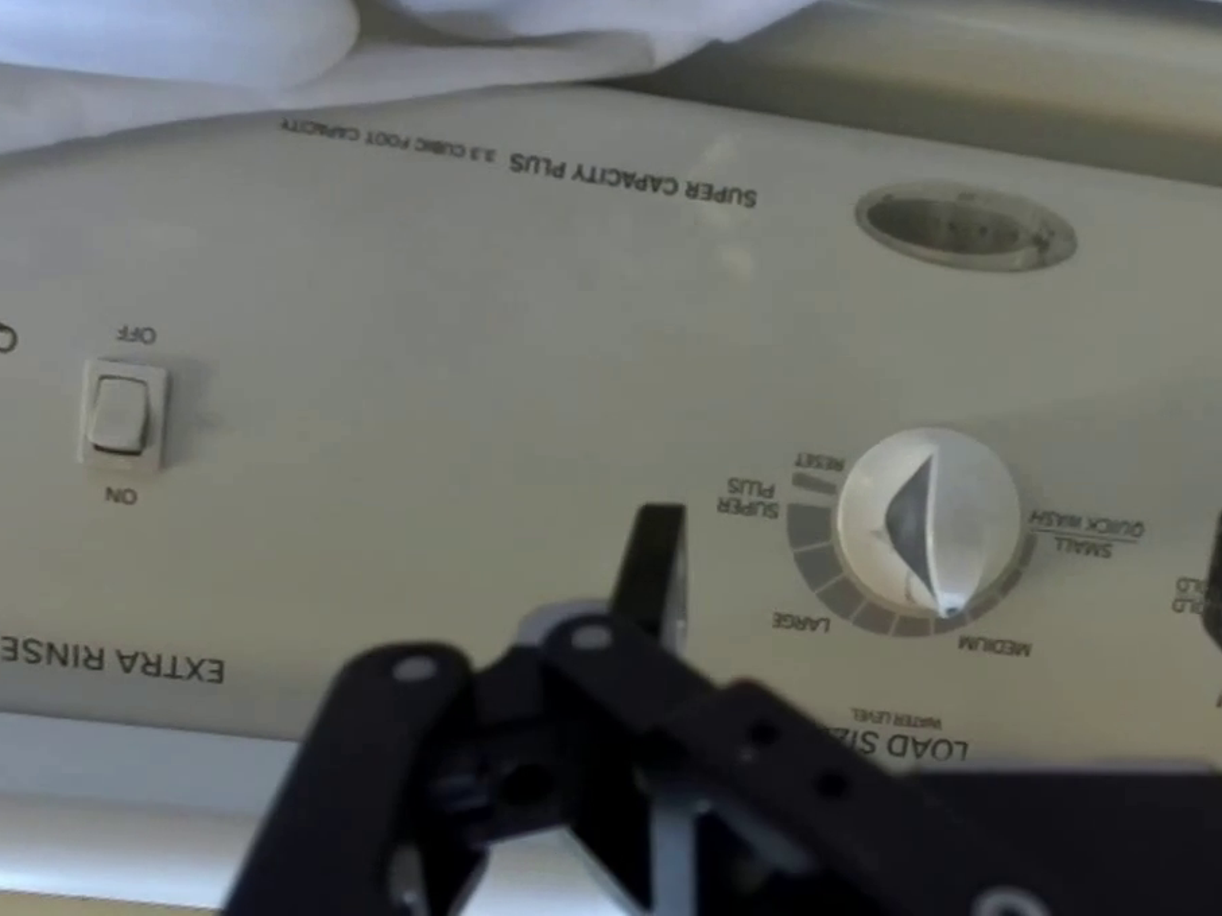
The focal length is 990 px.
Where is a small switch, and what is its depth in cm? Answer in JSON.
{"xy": [119, 402], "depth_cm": 20.1}
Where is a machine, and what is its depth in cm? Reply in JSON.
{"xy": [322, 354], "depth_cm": 20.5}
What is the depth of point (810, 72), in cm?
23.3
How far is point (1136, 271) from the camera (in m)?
0.22
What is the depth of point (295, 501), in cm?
20.6
